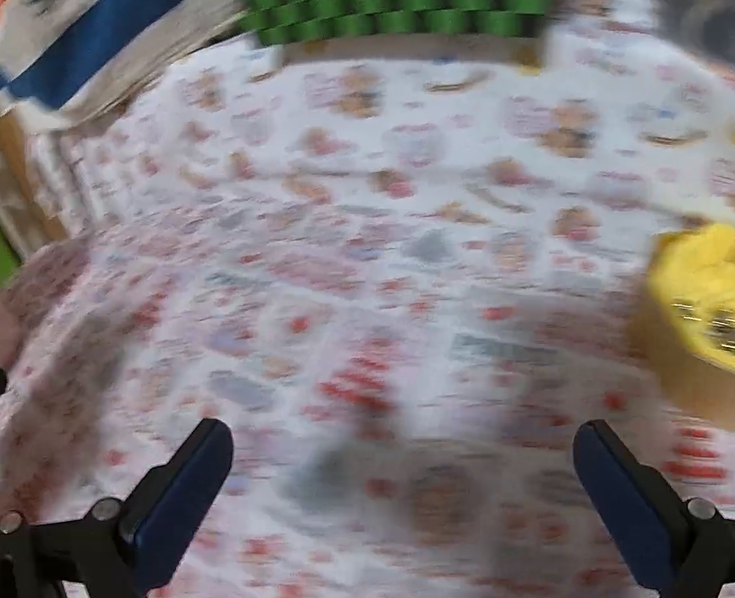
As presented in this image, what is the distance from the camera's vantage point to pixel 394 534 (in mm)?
145

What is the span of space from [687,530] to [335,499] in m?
0.139

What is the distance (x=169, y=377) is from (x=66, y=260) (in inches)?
11.50

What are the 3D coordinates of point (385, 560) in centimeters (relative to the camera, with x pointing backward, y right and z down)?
(-13.7, 0.5, 10.4)

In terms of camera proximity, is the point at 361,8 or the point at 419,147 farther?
the point at 419,147

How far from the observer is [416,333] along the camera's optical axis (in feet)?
0.710

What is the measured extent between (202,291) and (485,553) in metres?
0.233

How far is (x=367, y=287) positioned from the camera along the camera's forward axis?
0.803ft

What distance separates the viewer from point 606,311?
20.5cm

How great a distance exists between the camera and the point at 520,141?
0.695 feet

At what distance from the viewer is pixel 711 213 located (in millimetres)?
180

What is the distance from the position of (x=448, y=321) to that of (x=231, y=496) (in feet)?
0.474

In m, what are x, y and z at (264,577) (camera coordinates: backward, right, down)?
(-0.137, -0.046, 0.116)

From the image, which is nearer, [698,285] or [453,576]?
[453,576]

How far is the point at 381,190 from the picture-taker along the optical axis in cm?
29.0

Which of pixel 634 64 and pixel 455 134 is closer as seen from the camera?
pixel 634 64

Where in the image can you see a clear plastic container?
[715,7]

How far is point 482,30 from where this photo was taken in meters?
0.159
